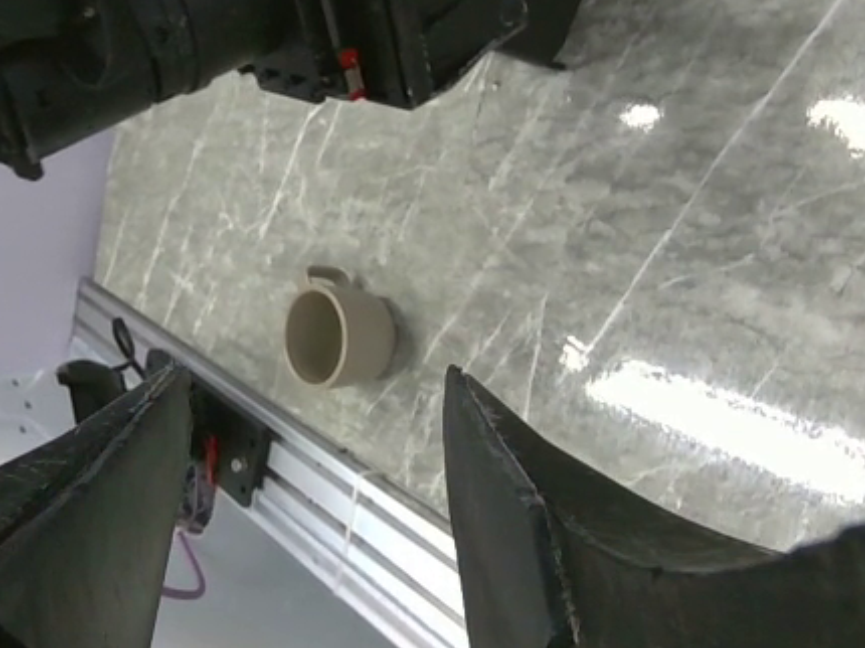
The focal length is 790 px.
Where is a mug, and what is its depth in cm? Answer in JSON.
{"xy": [340, 333], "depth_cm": 52.7}
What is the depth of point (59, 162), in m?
0.838
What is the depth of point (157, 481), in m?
0.122
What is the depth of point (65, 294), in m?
0.899
